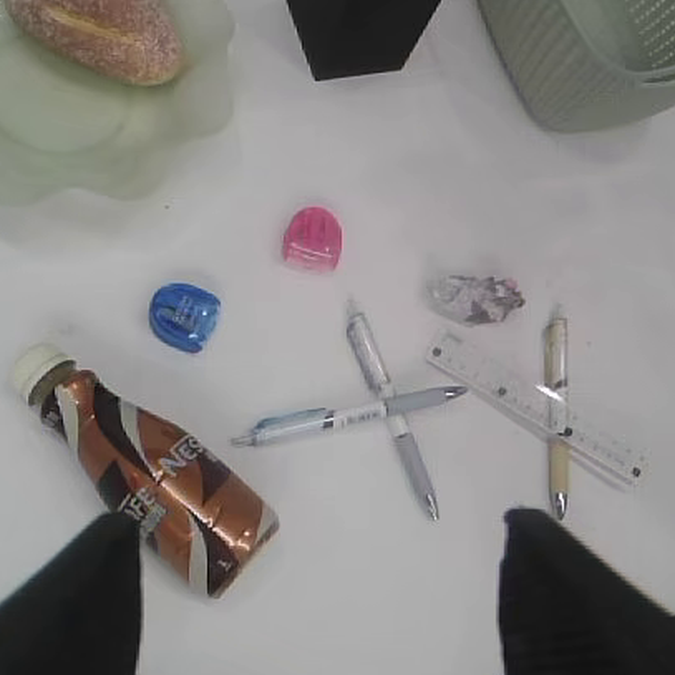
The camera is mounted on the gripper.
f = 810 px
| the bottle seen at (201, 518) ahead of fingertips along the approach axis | 253 millimeters |
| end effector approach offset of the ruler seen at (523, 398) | 396 millimeters |
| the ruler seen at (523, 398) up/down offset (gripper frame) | Down by 151 millimeters |
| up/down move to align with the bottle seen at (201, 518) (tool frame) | Down by 153 millimeters |
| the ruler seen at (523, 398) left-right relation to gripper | Right |
